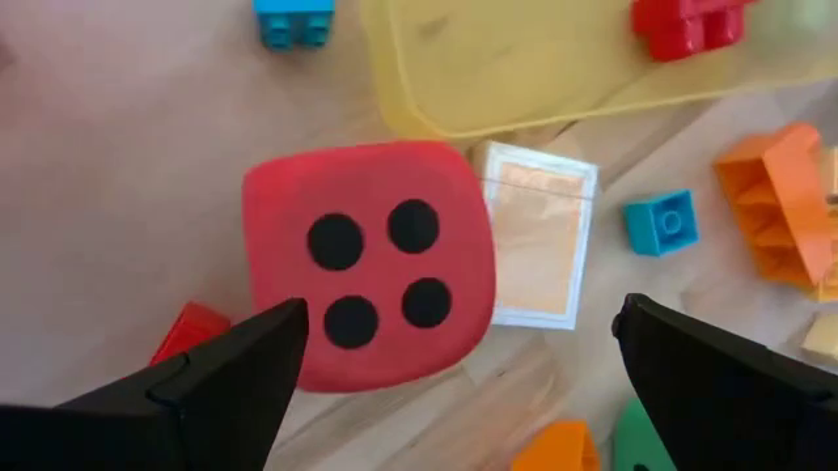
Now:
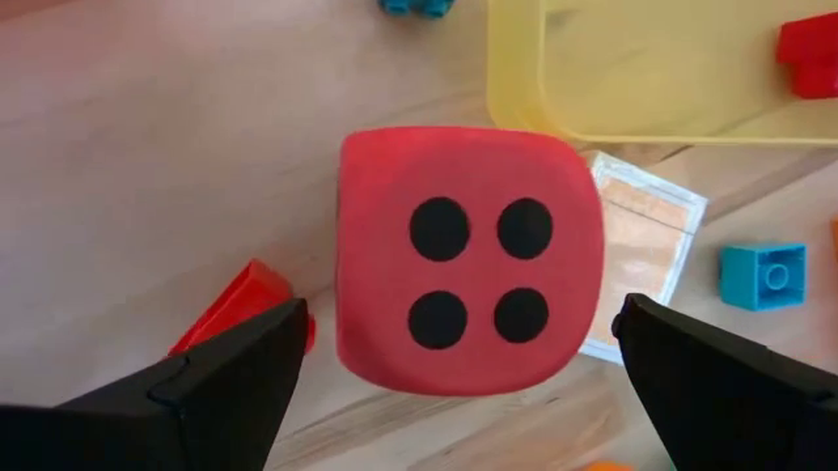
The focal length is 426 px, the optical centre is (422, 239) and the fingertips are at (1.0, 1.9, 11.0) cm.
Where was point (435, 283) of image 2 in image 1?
[342, 289]
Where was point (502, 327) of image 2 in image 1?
[412, 316]
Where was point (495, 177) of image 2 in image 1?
[378, 186]
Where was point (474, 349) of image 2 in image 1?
[392, 341]
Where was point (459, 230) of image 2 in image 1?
[353, 239]
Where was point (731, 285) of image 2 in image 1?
[637, 237]
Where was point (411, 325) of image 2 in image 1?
[328, 331]
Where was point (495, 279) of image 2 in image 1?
[396, 275]
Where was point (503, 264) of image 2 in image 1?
[400, 261]
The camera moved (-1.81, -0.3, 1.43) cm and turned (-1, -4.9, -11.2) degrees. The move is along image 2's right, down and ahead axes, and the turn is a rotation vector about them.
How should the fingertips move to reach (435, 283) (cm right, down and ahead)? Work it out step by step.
Same point in image 1: (342, 289)
Lens distortion: small
With the camera's turn undone = (342, 289) rotated by (1, 4.9, 11.2) degrees = (372, 268)
Disparity in x = 372 - 435 = -63 px
Pixels from centre = 372 - 422 = -50 px
Depth = (focal length * move right - pixels from centre * move ahead) / disparity = (426 * (-1.81) - (-50) * 1.43) / (-63) = (-771.06 - (-71.5)) / (-63) = -699.56 / (-63) = 11.1 cm
Right of the camera = (x - centre x) * depth / focal length = (435 - 422) * 11.1 / 426 = 0.3 cm
Down from the camera = (y - centre y) * depth / focal length = (283 - 239) * 11.1 / 426 = 1.1 cm
From the fingertips = (right, down, depth) - fingertips = (0.3, 1.1, 11.1) - (1.0, 1.9, 11.0) = (-0.7, -0.8, 0.1) cm
Between the fingers? yes
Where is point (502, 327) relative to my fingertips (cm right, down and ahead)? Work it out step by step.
Same point in image 1: (412, 316)
Lens distortion: small
With the camera's turn undone = (412, 316) rotated by (1, 4.9, 11.2) degrees = (434, 309)
Disparity in x = 434 - 502 = -68 px
Pixels from centre = 434 - 422 = 12 px
Depth = (focal length * move right - pixels from centre * move ahead) / disparity = (426 * (-1.81) - 12 * 1.43) / (-68) = (-771.06 - 17.16) / (-68) = -788.22 / (-68) = 11.6 cm
Right of the camera = (x - centre x) * depth / focal length = (502 - 422) * 11.6 / 426 = 2.2 cm
Down from the camera = (y - centre y) * depth / focal length = (327 - 239) * 11.6 / 426 = 2.4 cm
From the fingertips = (right, down, depth) - fingertips = (2.2, 2.4, 11.6) - (1.0, 1.9, 11.0) = (1.2, 0.5, 0.6) cm
Between the fingers? yes
